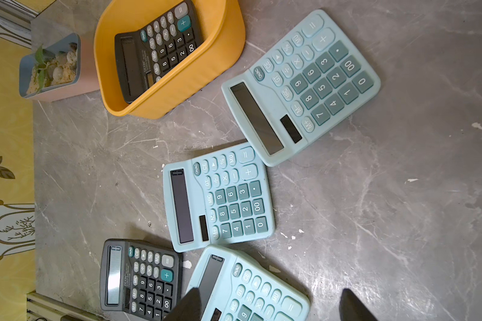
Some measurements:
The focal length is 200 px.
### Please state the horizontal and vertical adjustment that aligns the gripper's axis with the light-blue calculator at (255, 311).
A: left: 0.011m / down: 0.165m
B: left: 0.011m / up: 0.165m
A

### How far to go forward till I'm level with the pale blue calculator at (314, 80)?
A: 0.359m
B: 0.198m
B

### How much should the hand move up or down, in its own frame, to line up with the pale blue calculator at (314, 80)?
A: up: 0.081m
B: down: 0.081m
A

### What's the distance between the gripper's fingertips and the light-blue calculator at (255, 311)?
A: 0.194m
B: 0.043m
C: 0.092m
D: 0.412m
A

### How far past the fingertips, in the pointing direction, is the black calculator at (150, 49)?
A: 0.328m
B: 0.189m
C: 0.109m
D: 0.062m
A

